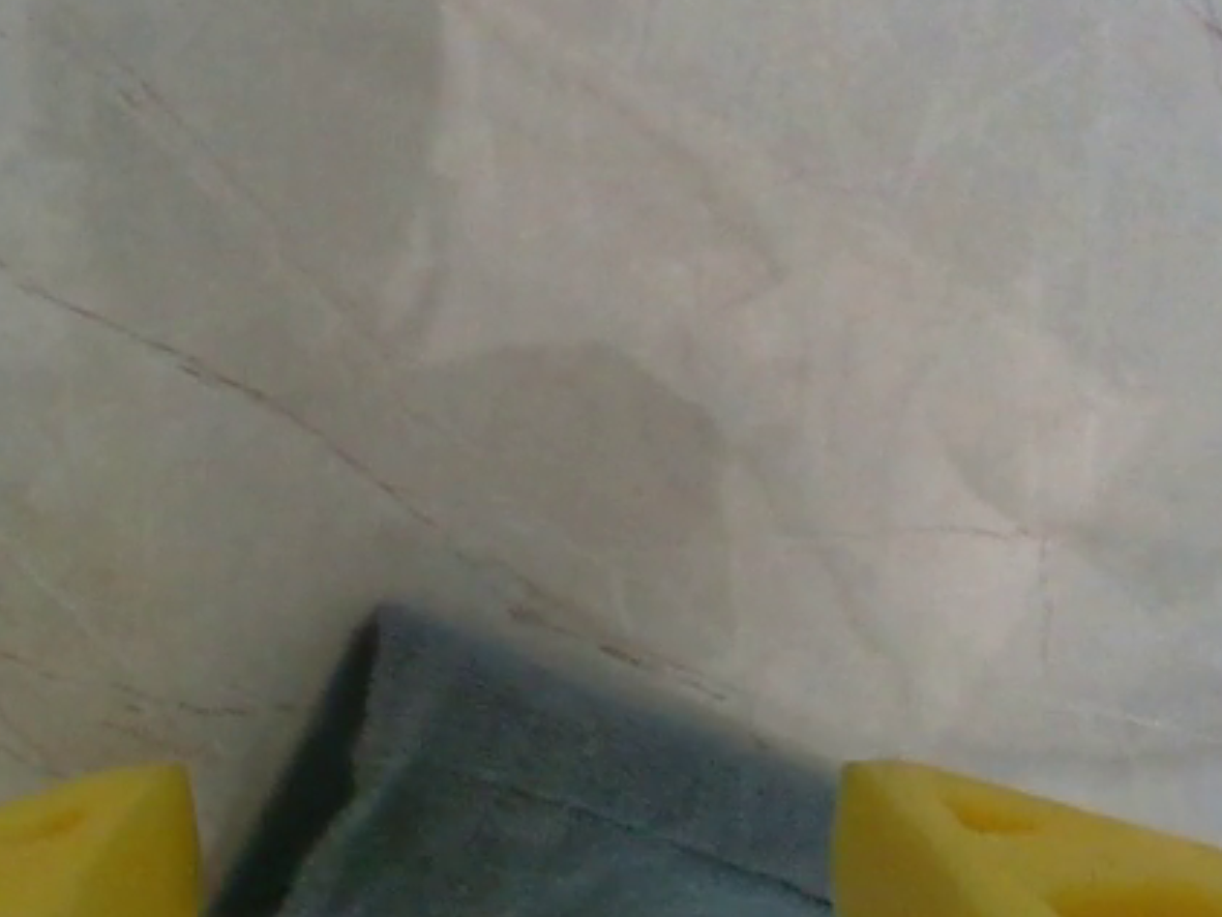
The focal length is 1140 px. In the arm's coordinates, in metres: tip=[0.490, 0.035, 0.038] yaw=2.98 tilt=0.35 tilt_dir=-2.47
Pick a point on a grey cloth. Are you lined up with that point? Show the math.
Grey cloth: pixel (512, 874)
Going straight down, the gripper lands at: (483, 752)
Offset right in the image ≈ 0.003 m
Offset up in the image ≈ -0.014 m
Image right, in the arm's axes = (cos(yaw), sin(yaw)) = (cos(2.98), sin(2.98)) = (-0.987, 0.161)
Image up, in the arm's axes = (-sin(yaw), cos(yaw)) = (-0.161, -0.987)
Move = offset right × image right + offset up × image up = 0.003 × (-0.987, 0.161) + (-0.014) × (-0.161, -0.987) = (-0.001, 0.014) m
New position = tip + move = (0.490, 0.035) + (-0.001, 0.014) = (0.489, 0.049) m
Length of the move = √((-0.001)² + 0.014²) = 0.014 m
Lined up (within 0.02 m)? 0.014 < 0.02, so yes
